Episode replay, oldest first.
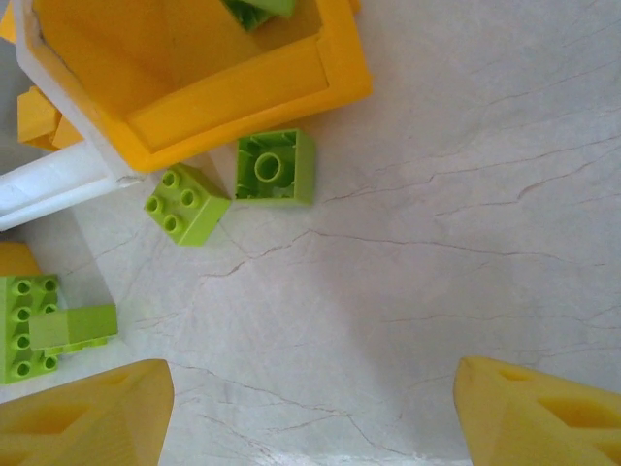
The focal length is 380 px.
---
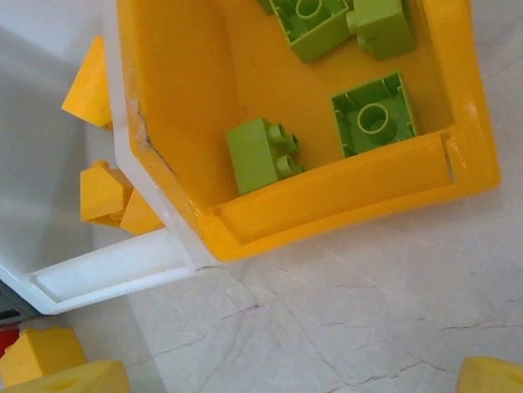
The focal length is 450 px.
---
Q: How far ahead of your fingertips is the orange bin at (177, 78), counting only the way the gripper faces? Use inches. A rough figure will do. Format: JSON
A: {"result_in": 5}
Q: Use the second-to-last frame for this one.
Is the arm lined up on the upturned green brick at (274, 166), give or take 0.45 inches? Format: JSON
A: {"result": false}
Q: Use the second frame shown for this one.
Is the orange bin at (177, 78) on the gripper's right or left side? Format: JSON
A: {"result": "left"}
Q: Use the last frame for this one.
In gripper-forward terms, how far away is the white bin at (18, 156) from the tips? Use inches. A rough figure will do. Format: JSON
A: {"result_in": 6}
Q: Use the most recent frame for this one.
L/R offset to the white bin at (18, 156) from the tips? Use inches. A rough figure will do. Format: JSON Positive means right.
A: {"right_in": -6}
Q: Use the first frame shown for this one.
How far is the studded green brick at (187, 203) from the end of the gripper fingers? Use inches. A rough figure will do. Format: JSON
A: {"result_in": 5}
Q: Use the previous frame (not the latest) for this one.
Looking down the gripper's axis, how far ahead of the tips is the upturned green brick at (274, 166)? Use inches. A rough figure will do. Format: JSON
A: {"result_in": 4}
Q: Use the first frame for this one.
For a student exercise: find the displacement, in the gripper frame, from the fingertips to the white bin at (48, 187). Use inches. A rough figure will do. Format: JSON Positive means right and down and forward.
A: {"right_in": -6, "down_in": 0, "forward_in": 5}
